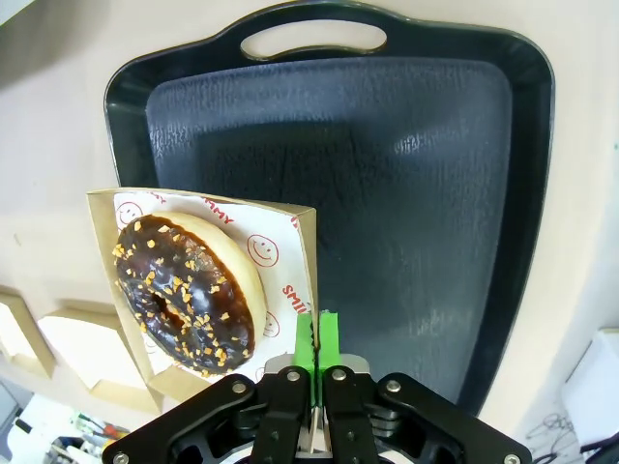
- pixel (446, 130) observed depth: 20 centimetres.
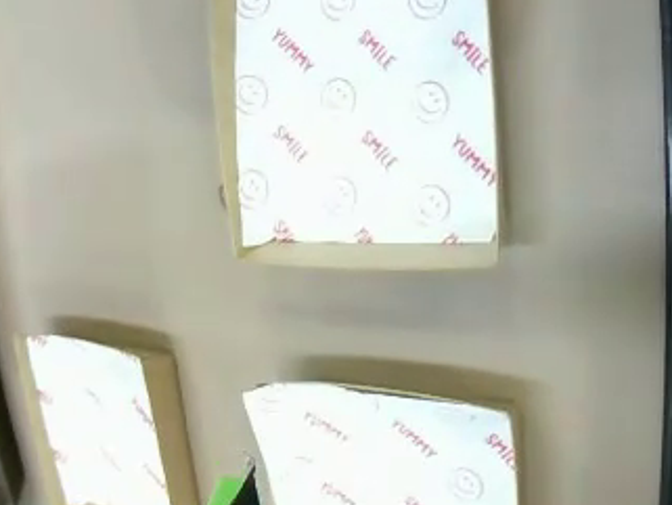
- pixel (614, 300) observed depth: 28 centimetres.
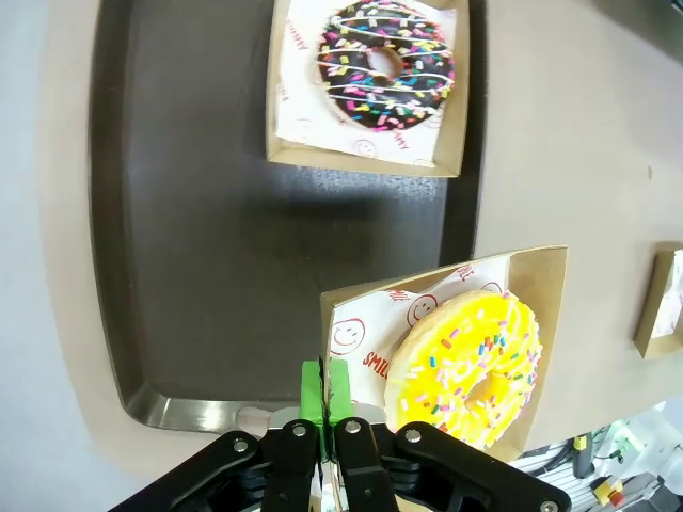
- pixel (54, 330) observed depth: 28 centimetres.
